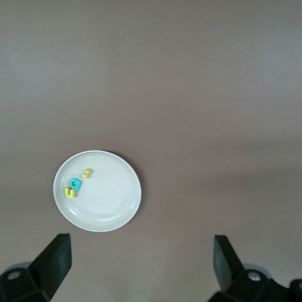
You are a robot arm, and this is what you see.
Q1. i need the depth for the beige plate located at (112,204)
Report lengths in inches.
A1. Around 23.2 inches.

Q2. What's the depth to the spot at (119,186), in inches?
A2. Approximately 22.7 inches.

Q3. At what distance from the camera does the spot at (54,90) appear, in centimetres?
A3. Looks like 53.2 centimetres.

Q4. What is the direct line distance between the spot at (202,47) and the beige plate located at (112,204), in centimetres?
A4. They're about 40.9 centimetres apart.

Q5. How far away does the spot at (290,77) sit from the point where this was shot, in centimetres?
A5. About 51.7 centimetres.

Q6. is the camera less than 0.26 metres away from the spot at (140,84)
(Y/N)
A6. N

